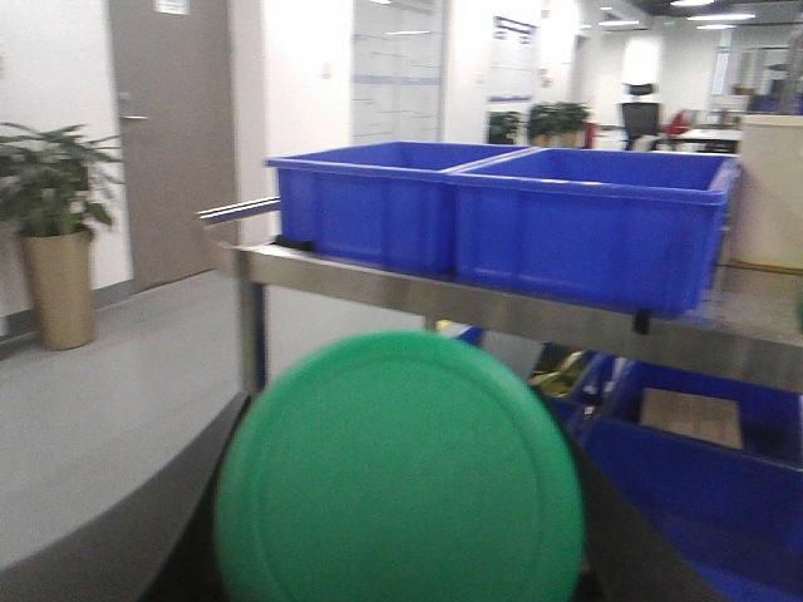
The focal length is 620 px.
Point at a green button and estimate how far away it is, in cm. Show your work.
Pixel: (399, 463)
Edge pixels: (222, 466), (574, 466)
Size in the image = 574 - 222 = 352 px
True size ~ 4.7 cm
Depth = focal length * true size / size in the image = 620 * 4.7 / 352 = 8.3 cm
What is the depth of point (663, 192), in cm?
75.3
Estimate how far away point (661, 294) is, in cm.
79.4
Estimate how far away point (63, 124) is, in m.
3.165
